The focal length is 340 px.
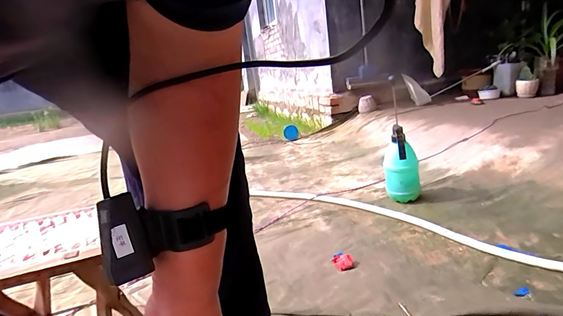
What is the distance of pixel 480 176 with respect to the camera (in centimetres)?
125.5

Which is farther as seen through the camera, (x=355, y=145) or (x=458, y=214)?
(x=355, y=145)

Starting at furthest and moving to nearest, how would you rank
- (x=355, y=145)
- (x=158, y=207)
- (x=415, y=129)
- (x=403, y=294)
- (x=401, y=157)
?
(x=355, y=145), (x=415, y=129), (x=401, y=157), (x=403, y=294), (x=158, y=207)

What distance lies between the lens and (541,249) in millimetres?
794

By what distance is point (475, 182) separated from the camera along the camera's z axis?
48.22 inches

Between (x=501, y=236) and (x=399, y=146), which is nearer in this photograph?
(x=501, y=236)

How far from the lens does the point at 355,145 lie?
86.31 inches

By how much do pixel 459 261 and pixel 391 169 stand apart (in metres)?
0.482

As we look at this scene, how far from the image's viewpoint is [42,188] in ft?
7.047

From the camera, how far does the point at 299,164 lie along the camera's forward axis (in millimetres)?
2014

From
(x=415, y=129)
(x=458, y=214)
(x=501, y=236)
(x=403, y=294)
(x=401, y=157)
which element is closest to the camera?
(x=403, y=294)

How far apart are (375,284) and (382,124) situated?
5.362 feet

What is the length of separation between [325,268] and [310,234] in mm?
224

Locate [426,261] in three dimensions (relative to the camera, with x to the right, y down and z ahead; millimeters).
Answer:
(373, 266, 856)

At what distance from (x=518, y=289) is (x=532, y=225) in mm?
317

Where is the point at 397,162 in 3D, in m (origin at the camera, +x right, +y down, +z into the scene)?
(0.430, 0.018, 1.234)

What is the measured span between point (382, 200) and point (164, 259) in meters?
1.129

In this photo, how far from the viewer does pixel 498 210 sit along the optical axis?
3.395ft

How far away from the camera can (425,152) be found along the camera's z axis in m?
1.785

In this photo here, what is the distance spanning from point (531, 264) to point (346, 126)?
193.7 centimetres

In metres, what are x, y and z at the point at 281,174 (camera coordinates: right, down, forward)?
(0.002, 0.091, 1.897)

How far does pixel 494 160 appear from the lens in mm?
1306

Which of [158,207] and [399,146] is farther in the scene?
[399,146]
